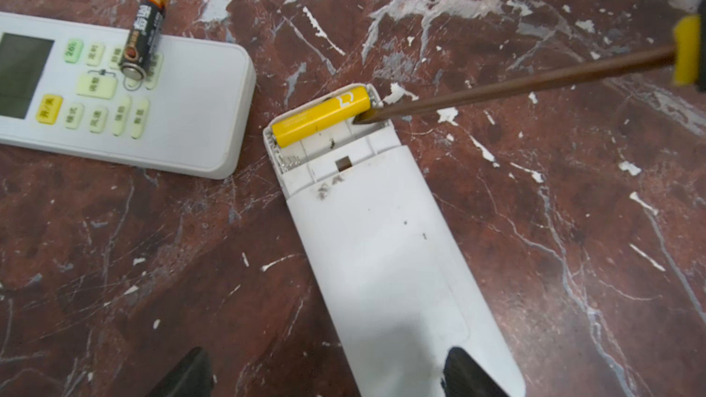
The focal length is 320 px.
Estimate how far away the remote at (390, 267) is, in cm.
11.8
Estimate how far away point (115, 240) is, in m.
0.137
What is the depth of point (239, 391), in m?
0.123
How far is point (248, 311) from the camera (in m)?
0.129
